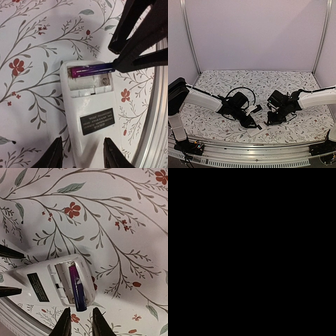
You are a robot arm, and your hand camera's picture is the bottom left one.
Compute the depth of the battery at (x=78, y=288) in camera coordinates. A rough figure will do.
10 cm.
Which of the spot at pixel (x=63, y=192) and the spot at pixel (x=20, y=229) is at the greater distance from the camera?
The spot at pixel (x=20, y=229).
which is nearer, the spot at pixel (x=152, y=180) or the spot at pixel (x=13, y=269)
The spot at pixel (x=152, y=180).
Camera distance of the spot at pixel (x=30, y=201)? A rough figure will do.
12 cm.
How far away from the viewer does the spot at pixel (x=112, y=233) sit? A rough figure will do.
10 cm.
